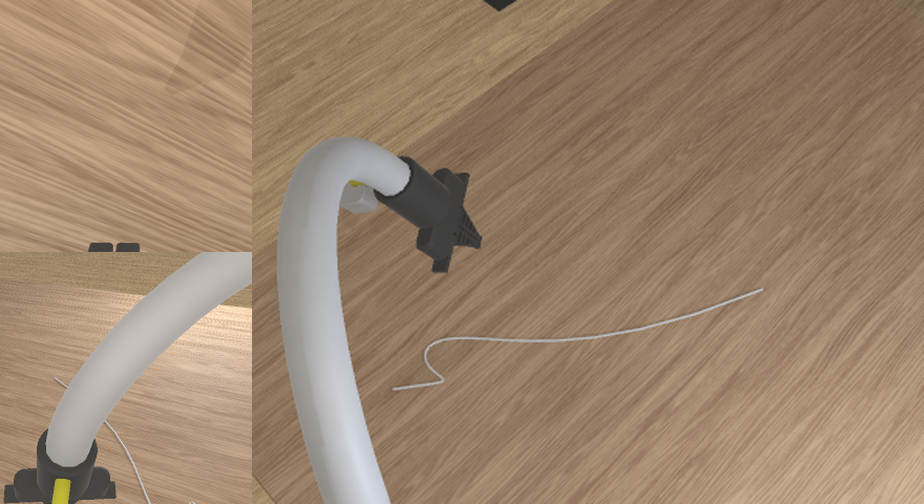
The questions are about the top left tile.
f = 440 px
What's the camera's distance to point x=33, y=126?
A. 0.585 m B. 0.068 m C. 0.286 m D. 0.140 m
D
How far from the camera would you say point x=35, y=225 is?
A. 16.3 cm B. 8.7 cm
A
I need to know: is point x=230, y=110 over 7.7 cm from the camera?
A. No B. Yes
B
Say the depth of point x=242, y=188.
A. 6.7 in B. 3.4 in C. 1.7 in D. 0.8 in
A
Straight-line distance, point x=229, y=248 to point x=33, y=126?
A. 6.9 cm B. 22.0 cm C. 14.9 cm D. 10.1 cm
D
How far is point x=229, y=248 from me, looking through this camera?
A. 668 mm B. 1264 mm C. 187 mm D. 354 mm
C
